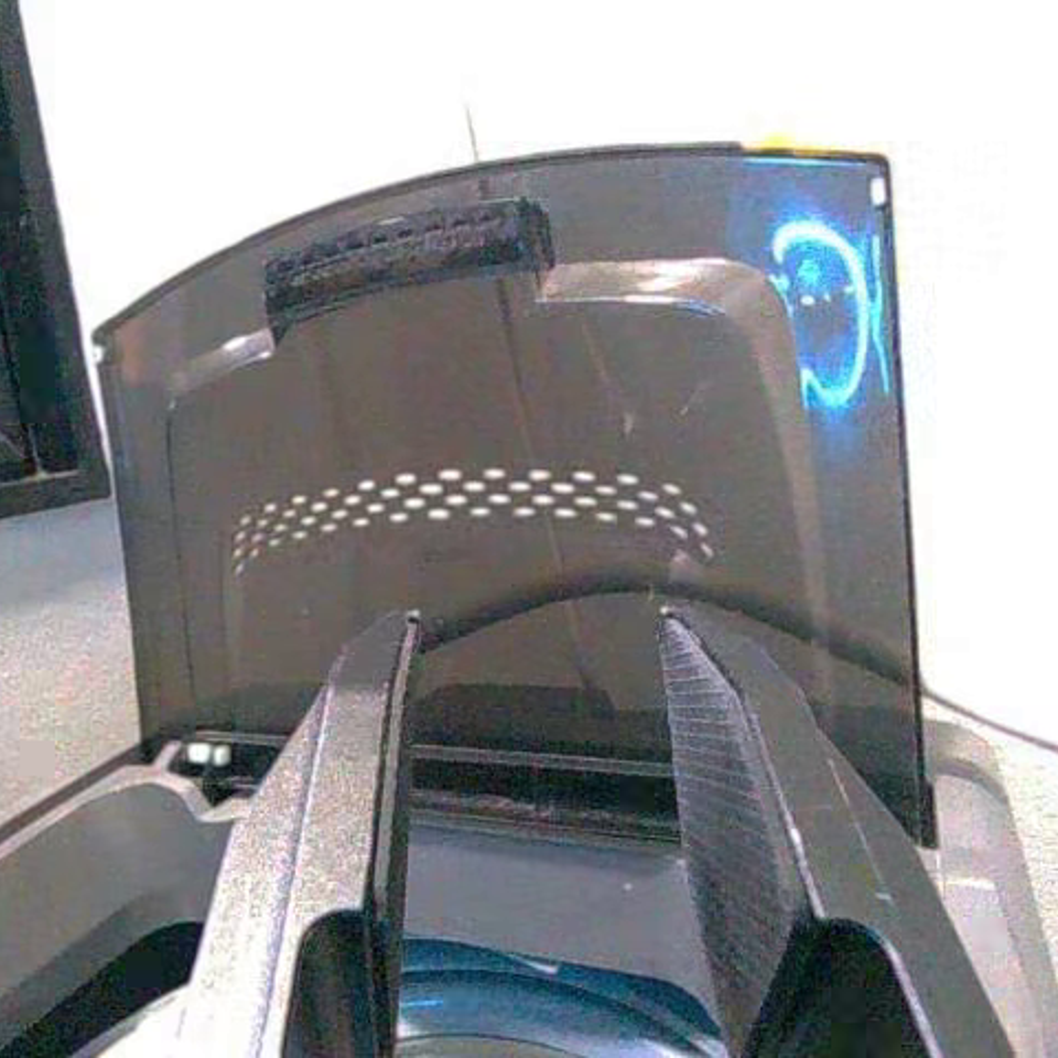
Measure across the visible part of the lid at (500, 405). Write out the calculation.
True size ≈ 27.8 cm
Edge pixels: (487, 166), (521, 749)
Size in pixels = √((521 - 487)² + (749 - 166)²) = 584 px
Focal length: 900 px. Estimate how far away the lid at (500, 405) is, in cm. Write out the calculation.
Distance from the camera = focal length × true size / size in pixels = 900 × 27.8 / 584 = 42.8 cm
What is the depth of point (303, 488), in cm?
48.4
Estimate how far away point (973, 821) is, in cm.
32.5
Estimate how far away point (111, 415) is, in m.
0.55
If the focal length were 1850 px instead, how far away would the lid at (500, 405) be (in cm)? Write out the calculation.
Distance from the camera = focal length × true size / size in pixels = 1850 × 27.8 / 584 = 88.1 cm
